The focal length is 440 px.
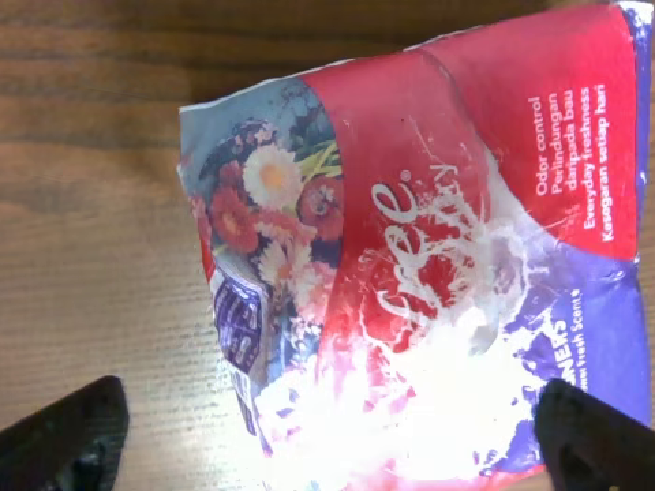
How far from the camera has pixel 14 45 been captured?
131 millimetres

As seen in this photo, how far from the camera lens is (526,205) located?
0.10 m

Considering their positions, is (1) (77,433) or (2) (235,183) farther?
(2) (235,183)

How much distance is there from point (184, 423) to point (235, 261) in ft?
0.33

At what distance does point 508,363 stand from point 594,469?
0.129 feet

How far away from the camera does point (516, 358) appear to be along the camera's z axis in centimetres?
11.4

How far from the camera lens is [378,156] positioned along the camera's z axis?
9.8 cm

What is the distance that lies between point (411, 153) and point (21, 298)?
13.9 centimetres

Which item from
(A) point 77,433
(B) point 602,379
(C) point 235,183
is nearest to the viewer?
(A) point 77,433

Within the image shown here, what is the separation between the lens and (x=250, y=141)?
0.10 metres

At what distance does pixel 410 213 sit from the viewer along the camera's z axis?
10.0 cm

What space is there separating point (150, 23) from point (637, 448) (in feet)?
0.51

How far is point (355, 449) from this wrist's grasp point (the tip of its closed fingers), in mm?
27

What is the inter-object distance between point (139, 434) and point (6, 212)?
94mm

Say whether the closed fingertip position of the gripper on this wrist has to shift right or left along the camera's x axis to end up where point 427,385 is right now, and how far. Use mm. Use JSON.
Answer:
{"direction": "right", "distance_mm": 26}

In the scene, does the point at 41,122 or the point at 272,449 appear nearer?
the point at 272,449

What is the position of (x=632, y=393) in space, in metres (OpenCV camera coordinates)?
(0.088, 0.043, 0.126)

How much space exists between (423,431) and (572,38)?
102mm

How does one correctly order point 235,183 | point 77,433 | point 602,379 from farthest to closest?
point 602,379, point 235,183, point 77,433

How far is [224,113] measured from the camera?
0.340 ft

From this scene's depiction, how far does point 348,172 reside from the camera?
9.8cm

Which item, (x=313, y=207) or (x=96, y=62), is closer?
(x=313, y=207)

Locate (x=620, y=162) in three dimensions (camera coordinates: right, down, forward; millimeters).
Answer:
(71, -20, 106)

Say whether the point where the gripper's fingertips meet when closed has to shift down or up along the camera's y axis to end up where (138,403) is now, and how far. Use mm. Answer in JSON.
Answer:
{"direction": "down", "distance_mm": 26}

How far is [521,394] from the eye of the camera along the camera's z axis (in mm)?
116

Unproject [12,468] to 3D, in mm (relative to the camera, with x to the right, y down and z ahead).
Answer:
(-46, 33, 64)

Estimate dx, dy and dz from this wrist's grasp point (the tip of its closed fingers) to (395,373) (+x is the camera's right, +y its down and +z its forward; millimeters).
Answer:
(17, -3, 12)
